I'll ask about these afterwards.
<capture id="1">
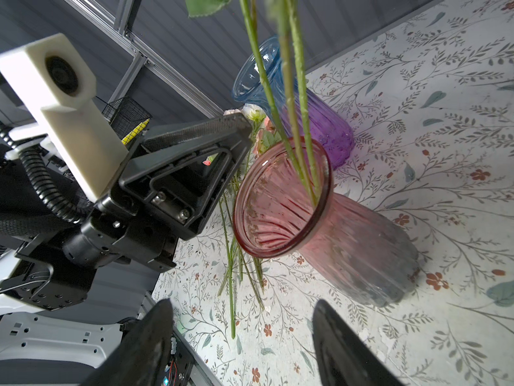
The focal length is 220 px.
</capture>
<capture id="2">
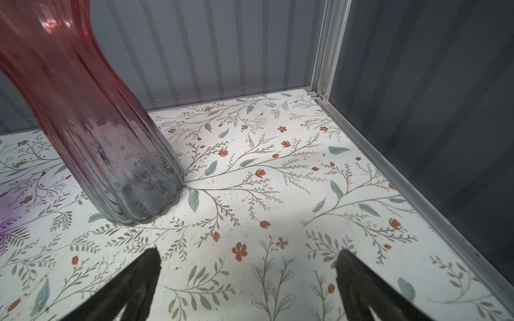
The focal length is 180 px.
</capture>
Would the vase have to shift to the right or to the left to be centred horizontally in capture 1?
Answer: left
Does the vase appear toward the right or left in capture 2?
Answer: left
